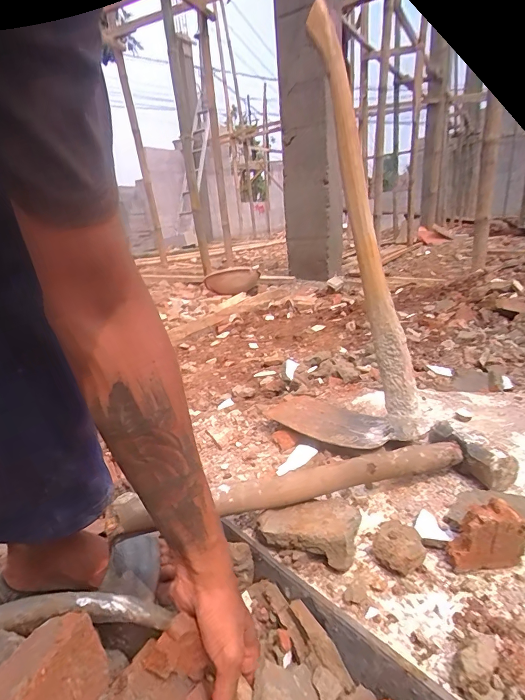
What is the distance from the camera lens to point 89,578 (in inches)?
18.33

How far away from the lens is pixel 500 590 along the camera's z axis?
385 mm

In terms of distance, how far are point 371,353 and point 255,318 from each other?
1.007 metres

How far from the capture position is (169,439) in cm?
32.5

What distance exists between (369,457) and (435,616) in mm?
197

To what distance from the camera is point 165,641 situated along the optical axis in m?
0.335

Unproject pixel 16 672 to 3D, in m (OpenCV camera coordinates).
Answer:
(-0.180, 0.236, 0.280)

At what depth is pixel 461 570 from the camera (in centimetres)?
40.8

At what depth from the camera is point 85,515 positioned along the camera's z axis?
0.454 metres

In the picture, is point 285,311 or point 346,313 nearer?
point 346,313

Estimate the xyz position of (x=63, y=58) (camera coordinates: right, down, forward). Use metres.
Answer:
(-0.099, -0.145, 0.203)

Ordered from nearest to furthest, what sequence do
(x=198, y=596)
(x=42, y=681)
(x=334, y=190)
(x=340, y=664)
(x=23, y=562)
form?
(x=42, y=681) → (x=198, y=596) → (x=340, y=664) → (x=23, y=562) → (x=334, y=190)

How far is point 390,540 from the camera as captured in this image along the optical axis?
42.5 centimetres

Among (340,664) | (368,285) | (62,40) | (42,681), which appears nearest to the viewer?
(62,40)

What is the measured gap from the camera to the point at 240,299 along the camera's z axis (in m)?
2.478

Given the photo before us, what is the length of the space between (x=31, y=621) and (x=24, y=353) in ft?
0.807

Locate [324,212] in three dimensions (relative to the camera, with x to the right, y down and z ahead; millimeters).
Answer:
(403, -891, 2600)

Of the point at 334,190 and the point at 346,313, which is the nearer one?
the point at 346,313

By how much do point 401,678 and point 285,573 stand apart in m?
0.149

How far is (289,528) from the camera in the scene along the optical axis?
44.5 centimetres

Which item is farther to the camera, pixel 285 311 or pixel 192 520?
pixel 285 311

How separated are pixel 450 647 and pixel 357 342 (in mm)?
1080

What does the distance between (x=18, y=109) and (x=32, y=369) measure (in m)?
0.253
